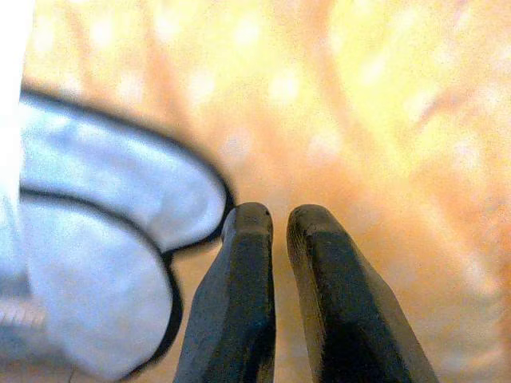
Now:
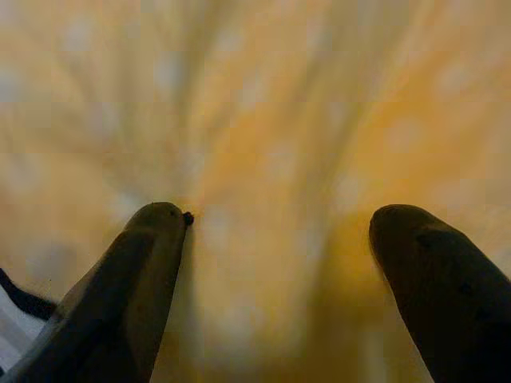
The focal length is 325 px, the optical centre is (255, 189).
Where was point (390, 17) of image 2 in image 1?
out of view
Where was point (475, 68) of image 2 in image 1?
out of view
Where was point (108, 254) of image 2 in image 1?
on the gripper
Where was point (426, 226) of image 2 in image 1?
on the gripper
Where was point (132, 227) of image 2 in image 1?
on the gripper
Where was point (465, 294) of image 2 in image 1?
on the gripper
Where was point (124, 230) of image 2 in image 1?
on the gripper
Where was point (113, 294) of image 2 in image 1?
on the gripper
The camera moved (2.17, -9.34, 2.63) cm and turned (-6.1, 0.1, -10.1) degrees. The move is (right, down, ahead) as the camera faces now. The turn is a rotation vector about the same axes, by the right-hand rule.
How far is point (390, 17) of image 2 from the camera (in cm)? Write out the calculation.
In image 1: out of view, so can't triangulate
Estimated depth ≈ 11.6 cm
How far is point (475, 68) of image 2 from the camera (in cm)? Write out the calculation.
In image 1: out of view, so can't triangulate
Estimated depth ≈ 11.0 cm
